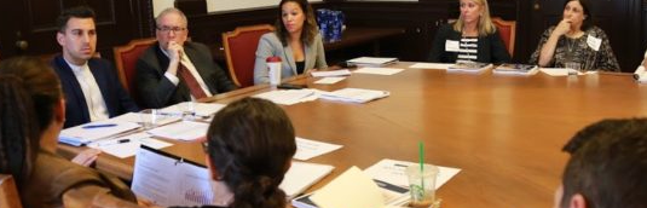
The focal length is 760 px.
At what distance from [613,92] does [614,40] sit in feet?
11.6

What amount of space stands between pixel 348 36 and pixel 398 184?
14.4 feet

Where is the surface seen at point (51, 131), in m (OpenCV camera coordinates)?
(-0.67, 0.07, 1.93)

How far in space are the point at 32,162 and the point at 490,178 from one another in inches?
45.9

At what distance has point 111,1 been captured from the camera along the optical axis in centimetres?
511

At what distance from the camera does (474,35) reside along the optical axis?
4.52m

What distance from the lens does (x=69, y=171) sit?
5.90ft

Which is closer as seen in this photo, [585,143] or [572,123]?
[585,143]

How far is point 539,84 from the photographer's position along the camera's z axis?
11.5 ft

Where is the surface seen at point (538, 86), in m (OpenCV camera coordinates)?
(0.98, -0.08, 3.43)

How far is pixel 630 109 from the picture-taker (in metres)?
2.83

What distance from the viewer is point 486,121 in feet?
9.09

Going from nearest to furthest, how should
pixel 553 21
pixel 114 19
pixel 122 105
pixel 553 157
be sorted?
pixel 553 157, pixel 122 105, pixel 114 19, pixel 553 21

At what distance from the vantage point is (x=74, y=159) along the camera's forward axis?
2484 mm

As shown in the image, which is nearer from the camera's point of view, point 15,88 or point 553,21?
point 15,88

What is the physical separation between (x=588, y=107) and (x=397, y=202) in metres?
1.36

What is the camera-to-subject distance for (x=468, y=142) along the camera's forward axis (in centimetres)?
248

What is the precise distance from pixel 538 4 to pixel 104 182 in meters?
5.49

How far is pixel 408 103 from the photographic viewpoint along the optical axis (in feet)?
10.3

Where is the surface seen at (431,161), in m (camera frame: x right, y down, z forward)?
(0.32, 0.17, 2.28)

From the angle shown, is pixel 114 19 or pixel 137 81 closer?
pixel 137 81

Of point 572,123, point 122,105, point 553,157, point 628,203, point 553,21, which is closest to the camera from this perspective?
point 628,203

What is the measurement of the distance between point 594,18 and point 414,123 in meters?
4.26
